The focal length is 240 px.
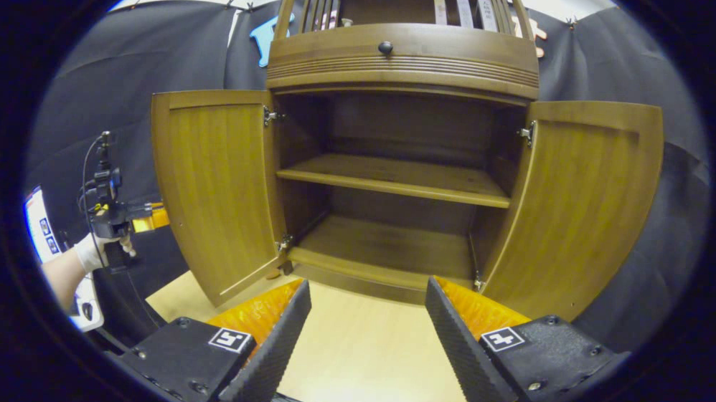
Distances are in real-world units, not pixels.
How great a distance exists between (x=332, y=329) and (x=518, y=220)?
1.671 feet

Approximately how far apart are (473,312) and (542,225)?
0.28 m

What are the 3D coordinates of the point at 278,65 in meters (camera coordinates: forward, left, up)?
(0.395, 0.177, 0.332)

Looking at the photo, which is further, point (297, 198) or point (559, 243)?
point (297, 198)

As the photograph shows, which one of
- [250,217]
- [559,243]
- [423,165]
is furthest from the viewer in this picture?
[423,165]

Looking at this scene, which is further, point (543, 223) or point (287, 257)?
point (287, 257)

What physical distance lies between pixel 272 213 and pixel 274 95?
12.98 inches

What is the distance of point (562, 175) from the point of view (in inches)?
8.53

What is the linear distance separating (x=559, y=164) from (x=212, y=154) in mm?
577

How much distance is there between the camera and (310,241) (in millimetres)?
746

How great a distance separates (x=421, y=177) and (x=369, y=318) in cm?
43.4

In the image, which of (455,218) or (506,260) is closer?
(506,260)

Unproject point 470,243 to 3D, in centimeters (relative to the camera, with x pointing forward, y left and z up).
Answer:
(70.2, -38.0, -16.9)

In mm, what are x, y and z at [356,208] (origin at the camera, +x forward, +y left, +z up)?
(896, 4, -35)

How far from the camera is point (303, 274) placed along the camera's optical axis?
0.70 meters

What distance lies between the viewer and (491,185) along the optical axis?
0.48 meters

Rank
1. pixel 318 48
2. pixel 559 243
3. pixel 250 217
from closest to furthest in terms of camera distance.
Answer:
pixel 559 243 < pixel 318 48 < pixel 250 217

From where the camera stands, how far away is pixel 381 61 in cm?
34.4

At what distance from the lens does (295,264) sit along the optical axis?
2.466 feet

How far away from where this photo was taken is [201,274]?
390 millimetres

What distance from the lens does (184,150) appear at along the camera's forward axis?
1.005 ft

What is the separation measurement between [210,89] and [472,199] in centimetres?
116.9

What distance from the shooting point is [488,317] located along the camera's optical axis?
0.09 m
